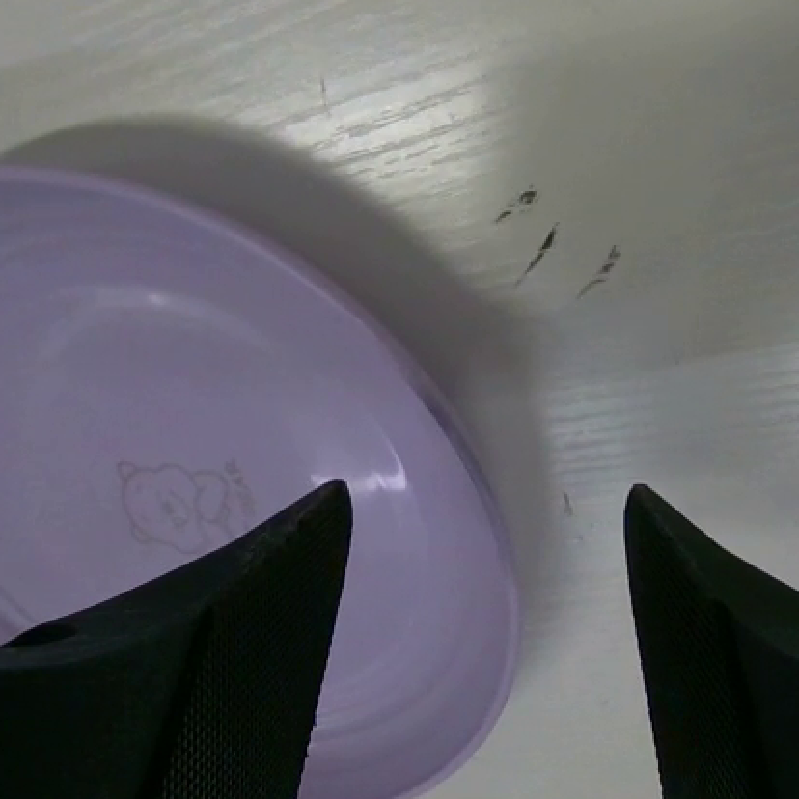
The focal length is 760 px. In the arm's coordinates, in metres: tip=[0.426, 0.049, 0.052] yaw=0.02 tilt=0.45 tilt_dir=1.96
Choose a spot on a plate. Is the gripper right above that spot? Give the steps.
Plate: pixel (122, 377)
Spot straight below the gripper: (518, 416)
Gap right in the picture ≈ -0.104 m
Gap up in the picture ≈ 0.003 m
Picture right, in the arm's axes = (cos(yaw), sin(yaw)) = (cos(0.02), sin(0.02)) = (1.000, 0.020)
Picture up, in the arm's axes = (-sin(yaw), cos(yaw)) = (-0.020, 1.000)
Move = gap right × picture right + gap up × picture up = -0.104 × (1.000, 0.020) + 0.003 × (-0.020, 1.000) = (-0.104, 0.001) m
Goal = tip + move = (0.426, 0.049) + (-0.104, 0.001) = (0.322, 0.050) m
Distance to move = √((-0.104)² + 0.001²) = 0.104 m
Lined up (within 0.02 m)? 0.104 ≥ 0.02, so no
